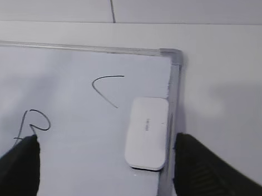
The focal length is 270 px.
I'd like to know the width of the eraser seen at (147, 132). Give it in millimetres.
about 62 mm
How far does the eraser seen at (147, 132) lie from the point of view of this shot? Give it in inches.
about 17.0 in
